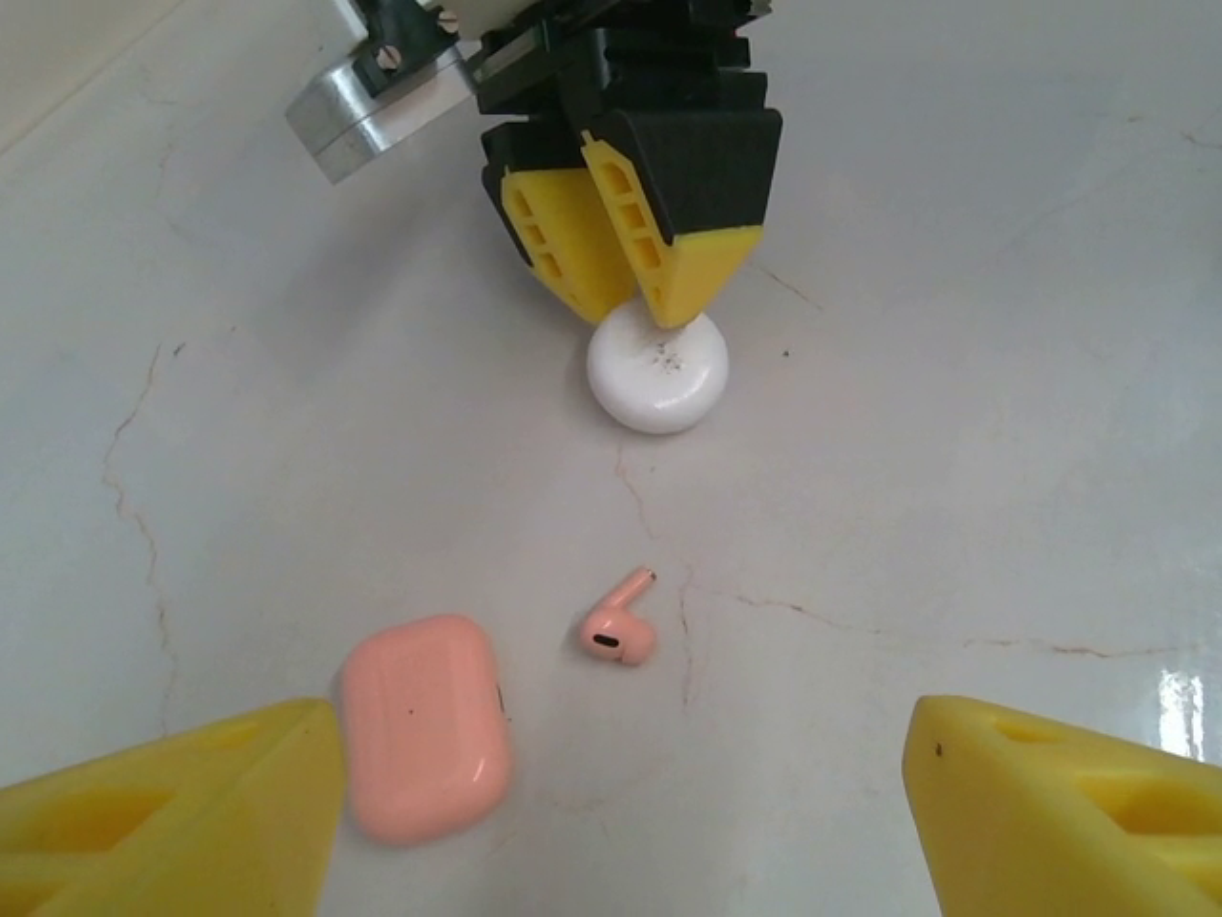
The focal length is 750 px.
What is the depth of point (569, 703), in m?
0.22
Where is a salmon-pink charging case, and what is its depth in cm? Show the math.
Position in the image: (424, 726)
Endpoints: (401, 625), (442, 835)
Apparent size = sqrt((442 - 401)^2 + (835 - 625)^2) = 214 px
Actual size: about 5.8 cm
Depth = focal length * actual size / apparent size = 750 * 5.8 / 214 = 20.3 cm
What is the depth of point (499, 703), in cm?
21.1
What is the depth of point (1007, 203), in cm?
30.6
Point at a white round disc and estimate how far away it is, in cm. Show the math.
Position in the image: (659, 369)
Endpoints: (587, 352), (724, 386)
Apparent size = sqrt((724 - 587)^2 + (386 - 352)^2) = 141 px
Actual size: about 5.0 cm
Depth = focal length * actual size / apparent size = 750 * 5.0 / 141 = 26.6 cm
